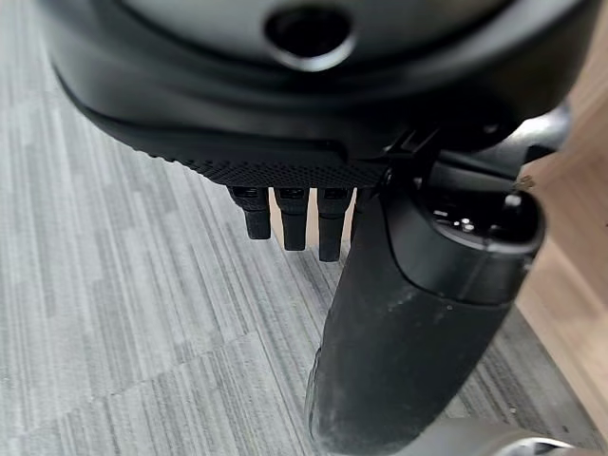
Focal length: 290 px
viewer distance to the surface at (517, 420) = 55 centimeters
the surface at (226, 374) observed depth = 59 centimeters
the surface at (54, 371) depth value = 60 centimeters
